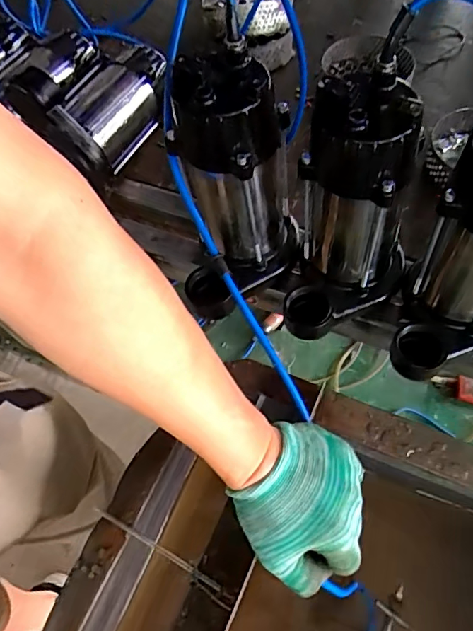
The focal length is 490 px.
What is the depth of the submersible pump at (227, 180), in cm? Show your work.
Opposite edges: (216, 50), (233, 309)
Actual size ≈ 26.0 cm
Size in the image = √((233 − 216)² + (309 − 50)²) = 260 px
Distance = focal length × actual size / size in the image = 490 × 26.0 / 260 = 49.0 cm
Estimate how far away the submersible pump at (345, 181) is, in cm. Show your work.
Opposite edges: (361, 60), (321, 337)
Actual size ≈ 27.1 cm
Size in the image = √((361 − 321)² + (337 − 60)²) = 280 px
Distance = focal length × actual size / size in the image = 490 × 27.1 / 280 = 47.4 cm
